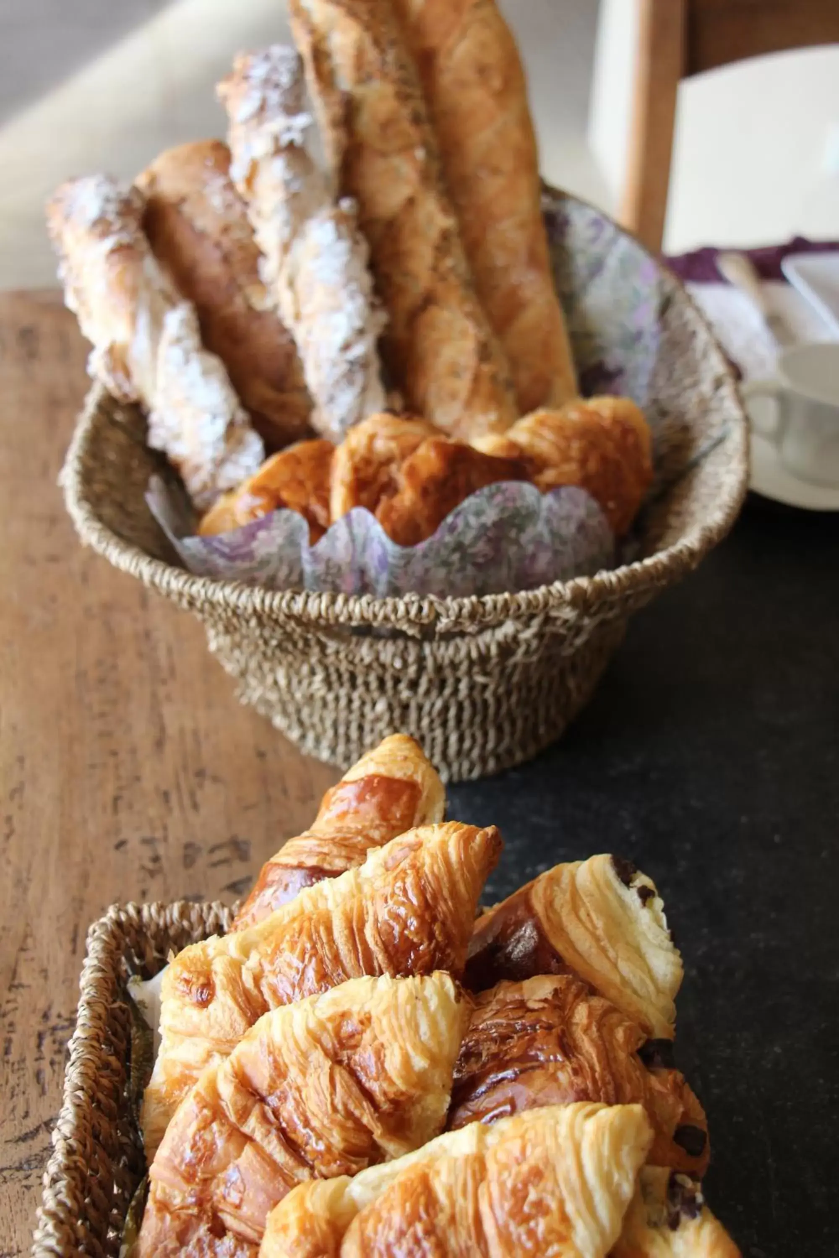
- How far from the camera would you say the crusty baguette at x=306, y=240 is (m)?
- 0.81 meters
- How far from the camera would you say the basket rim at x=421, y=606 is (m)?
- 0.67 meters
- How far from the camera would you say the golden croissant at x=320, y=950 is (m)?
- 0.52 meters
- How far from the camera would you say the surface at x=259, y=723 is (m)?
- 0.80 meters
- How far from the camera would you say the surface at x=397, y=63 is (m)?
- 0.83 meters
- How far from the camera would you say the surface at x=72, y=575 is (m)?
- 0.88 meters
